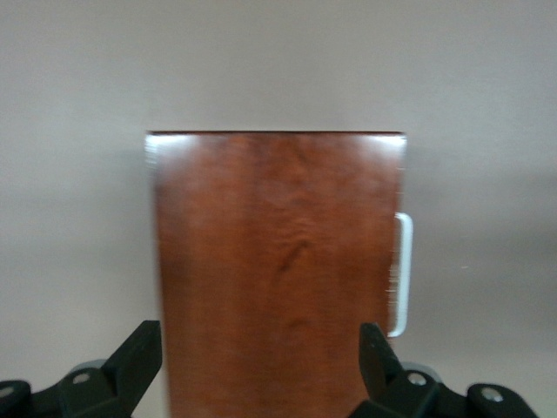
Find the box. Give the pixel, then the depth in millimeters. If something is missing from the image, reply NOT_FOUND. [279, 269], 361 millimetres
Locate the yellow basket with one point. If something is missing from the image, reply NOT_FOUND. NOT_FOUND
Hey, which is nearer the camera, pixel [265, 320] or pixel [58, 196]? Pixel [265, 320].
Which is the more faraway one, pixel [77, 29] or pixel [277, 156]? Pixel [77, 29].
